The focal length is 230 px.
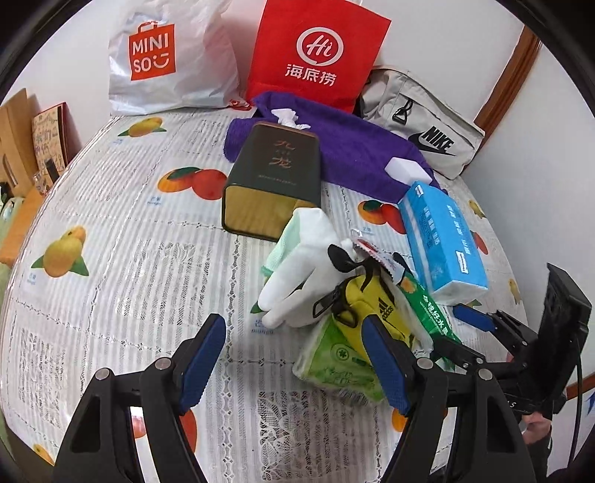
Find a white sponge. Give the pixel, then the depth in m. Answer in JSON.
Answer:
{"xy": [407, 169], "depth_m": 0.312}

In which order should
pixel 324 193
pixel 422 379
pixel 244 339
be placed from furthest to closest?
1. pixel 324 193
2. pixel 244 339
3. pixel 422 379

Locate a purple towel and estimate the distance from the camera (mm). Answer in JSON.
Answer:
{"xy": [353, 149], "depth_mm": 364}

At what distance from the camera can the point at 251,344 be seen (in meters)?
0.16

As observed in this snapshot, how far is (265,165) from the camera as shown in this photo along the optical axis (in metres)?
0.18

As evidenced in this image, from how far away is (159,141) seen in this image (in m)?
0.26

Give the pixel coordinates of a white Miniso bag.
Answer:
(167, 63)

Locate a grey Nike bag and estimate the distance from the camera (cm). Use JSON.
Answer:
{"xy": [428, 126], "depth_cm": 37.1}

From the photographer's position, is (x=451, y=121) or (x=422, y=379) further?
(x=451, y=121)

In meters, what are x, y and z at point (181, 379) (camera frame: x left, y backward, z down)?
(0.039, -0.065, 0.042)

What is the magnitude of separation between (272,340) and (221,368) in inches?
1.78

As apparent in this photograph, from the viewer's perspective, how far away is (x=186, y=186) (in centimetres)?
22.7

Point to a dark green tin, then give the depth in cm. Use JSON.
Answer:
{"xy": [275, 178], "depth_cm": 17.5}

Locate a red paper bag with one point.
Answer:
(316, 56)

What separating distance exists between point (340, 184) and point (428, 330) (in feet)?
0.69

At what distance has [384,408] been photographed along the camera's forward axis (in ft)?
0.52

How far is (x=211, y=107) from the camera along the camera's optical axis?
0.33m

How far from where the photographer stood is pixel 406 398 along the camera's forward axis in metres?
0.06

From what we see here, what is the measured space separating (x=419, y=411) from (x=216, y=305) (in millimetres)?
158

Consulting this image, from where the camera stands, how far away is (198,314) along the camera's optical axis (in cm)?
16.4

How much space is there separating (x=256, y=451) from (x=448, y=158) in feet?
2.08

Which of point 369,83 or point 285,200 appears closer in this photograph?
point 285,200

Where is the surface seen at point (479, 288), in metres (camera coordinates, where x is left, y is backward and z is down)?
(-0.213, -0.198, 0.034)
